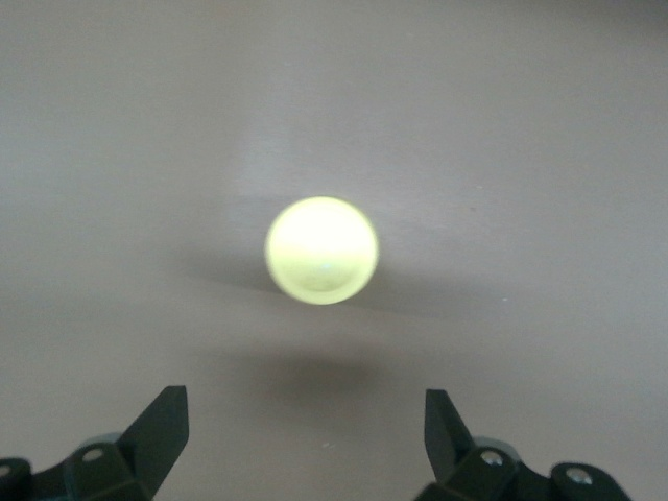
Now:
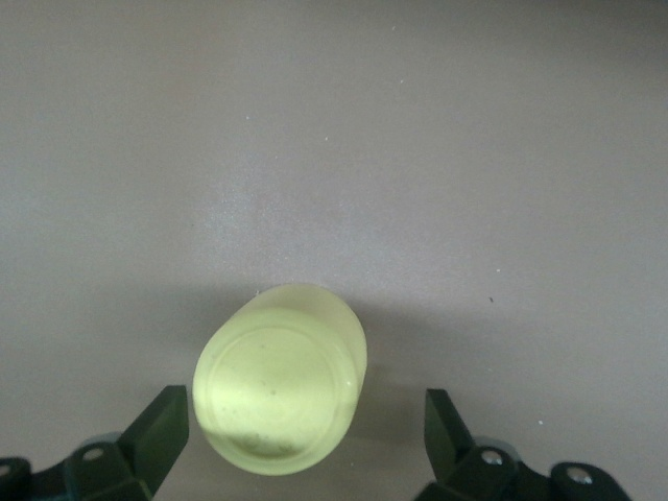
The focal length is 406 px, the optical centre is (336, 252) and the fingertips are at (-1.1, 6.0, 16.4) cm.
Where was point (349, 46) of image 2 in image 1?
[370, 5]
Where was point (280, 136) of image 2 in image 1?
[313, 80]
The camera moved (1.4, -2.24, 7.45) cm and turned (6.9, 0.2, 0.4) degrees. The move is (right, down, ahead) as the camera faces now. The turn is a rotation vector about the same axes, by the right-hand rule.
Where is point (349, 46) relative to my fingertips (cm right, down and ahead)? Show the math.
Match in image 1: (370, 5)
Lens distortion: small, but the shift is too small to rely on once the turn is undone
Estimated depth: about 23.0 cm
Right of the camera = (x - centre x) * depth / focal length = (349 - 336) * 23.0 / 406 = 0.7 cm
Down from the camera = (y - centre y) * depth / focal length = (46 - 252) * 23.0 / 406 = -11.7 cm
Offset = (right, down, depth) - fingertips = (0.7, -11.7, 23.0) - (-1.1, 6.0, 16.4) = (1.8, -17.7, 6.6) cm
Is that point where the fingertips would close? no
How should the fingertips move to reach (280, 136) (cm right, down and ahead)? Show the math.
Match in image 1: (313, 80)
Lens distortion: small
Corrected for the turn = (313, 80) rotated by (-6.9, -0.2, -0.4) degrees = (312, 135)
Disparity in x = 312 - 280 = 32 px
Pixels from centre = 312 - 336 = -24 px
Depth = (focal length * move right - pixels from centre * move ahead) / disparity = (406 * 1.4 - (-24) * 7.45) / 32 = (568.4 - (-178.8)) / 32 = 747.2 / 32 = 23.4 cm
Right of the camera = (x - centre x) * depth / focal length = (280 - 336) * 23.4 / 406 = -3.2 cm
Down from the camera = (y - centre y) * depth / focal length = (136 - 252) * 23.4 / 406 = -6.7 cm
Offset = (right, down, depth) - fingertips = (-3.2, -6.7, 23.4) - (-1.1, 6.0, 16.4) = (-2.1, -12.7, 7.0) cm
Is that point where the fingertips would close? no
